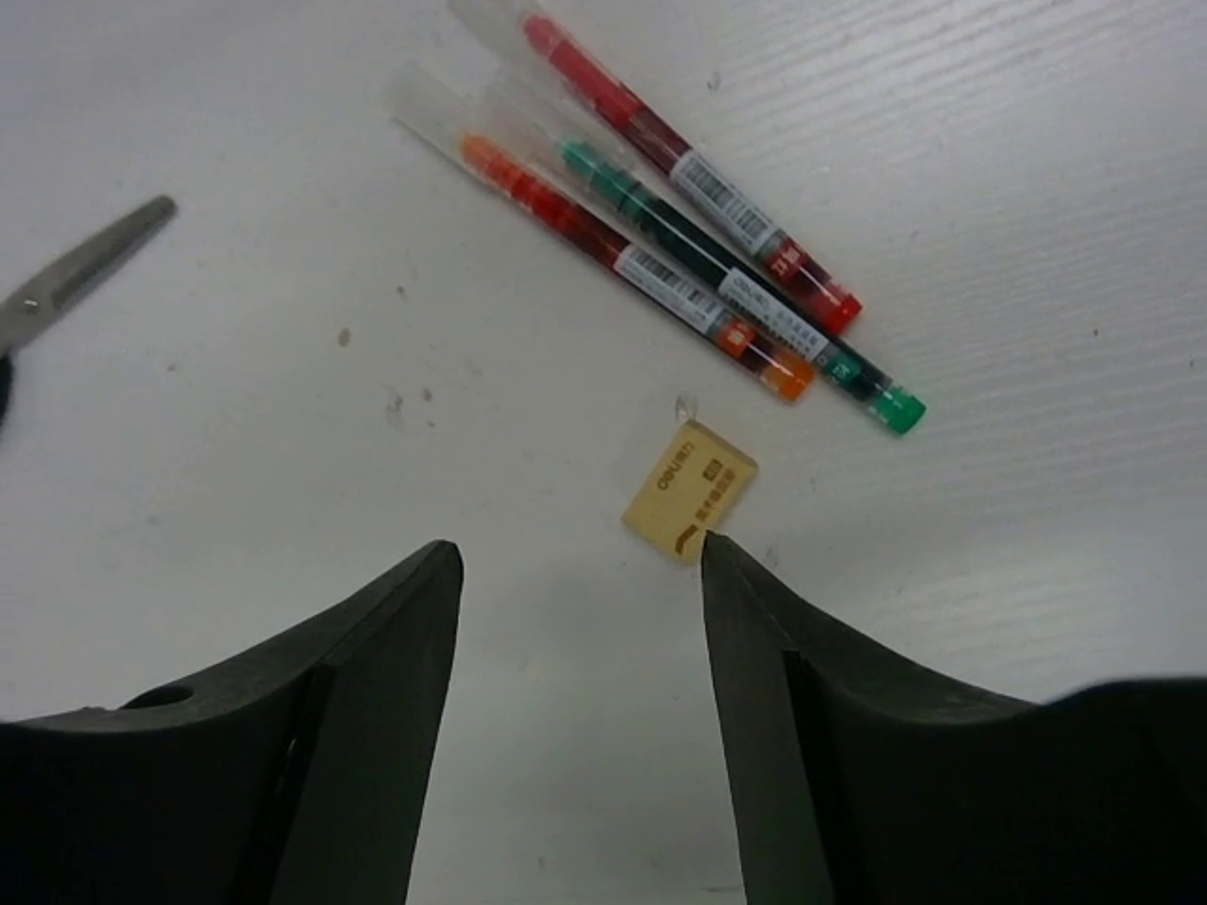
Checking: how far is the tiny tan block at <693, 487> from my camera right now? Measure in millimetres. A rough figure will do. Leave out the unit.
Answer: 194
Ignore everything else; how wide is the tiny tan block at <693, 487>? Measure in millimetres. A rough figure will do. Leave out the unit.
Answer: 23
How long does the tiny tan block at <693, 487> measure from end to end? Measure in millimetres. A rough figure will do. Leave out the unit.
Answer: 34
